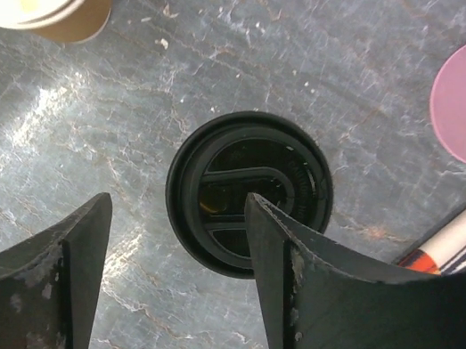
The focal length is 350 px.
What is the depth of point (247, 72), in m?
0.276
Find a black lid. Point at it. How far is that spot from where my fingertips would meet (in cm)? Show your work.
Where the fingertips would meet: at (178, 202), depth ~ 14.9 cm
Black lid: at (244, 152), depth ~ 17.4 cm
Forward = object depth - fingertip depth = 17.4 - 14.9 = 2.5 cm
Right of the fingertips ~ 3.3 cm
Down from the fingertips ~ -2.1 cm
Total distance = sqrt(forward**2 + right**2 + down**2) = sqrt(2.5**2 + 3.3**2 + (-2.1)**2) = 4.6 cm
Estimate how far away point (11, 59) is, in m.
0.273
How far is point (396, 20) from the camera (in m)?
0.274
